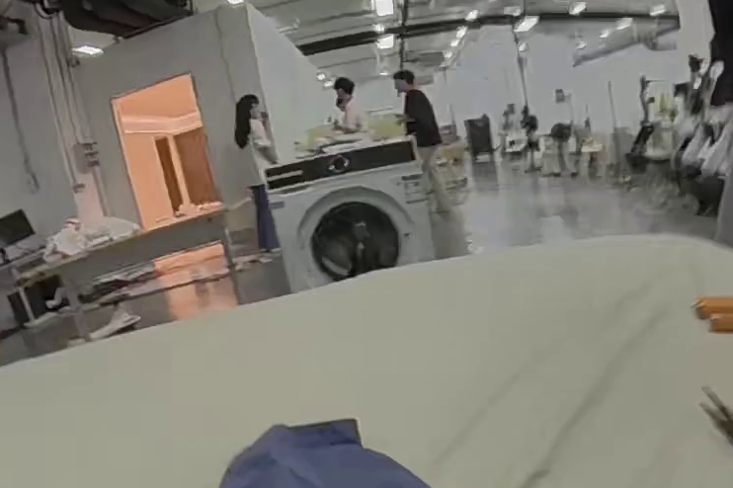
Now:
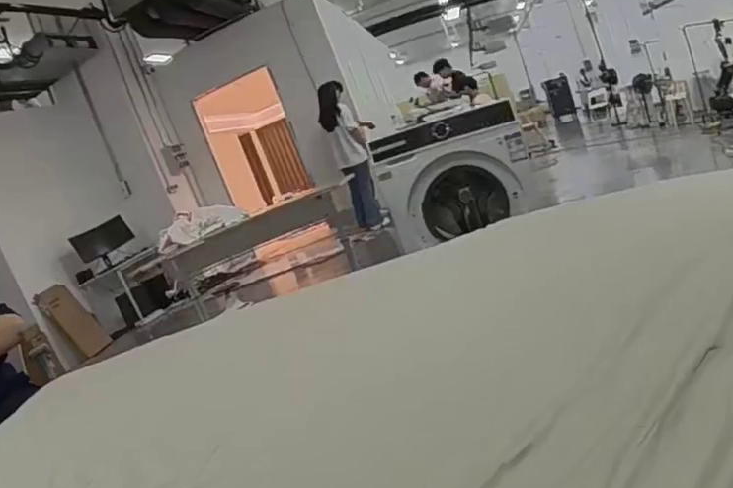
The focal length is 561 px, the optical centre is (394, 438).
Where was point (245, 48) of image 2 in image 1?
[173, 52]
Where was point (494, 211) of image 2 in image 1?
[385, 251]
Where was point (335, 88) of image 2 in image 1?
[252, 103]
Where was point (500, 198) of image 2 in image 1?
[391, 237]
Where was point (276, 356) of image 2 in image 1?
[108, 409]
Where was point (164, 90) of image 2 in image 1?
[86, 85]
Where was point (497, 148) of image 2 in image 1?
[394, 188]
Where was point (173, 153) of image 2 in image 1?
[85, 151]
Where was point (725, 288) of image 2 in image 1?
[574, 391]
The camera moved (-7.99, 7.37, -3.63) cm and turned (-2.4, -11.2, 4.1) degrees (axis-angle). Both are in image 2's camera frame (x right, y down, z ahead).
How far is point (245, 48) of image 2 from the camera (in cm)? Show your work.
Same point in image 1: (173, 52)
Lens distortion: too large to triangulate
Estimated depth ≈ 573.8 cm
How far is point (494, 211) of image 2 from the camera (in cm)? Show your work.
Same point in image 1: (385, 251)
Lens distortion: too large to triangulate
Estimated depth ≈ 216.3 cm
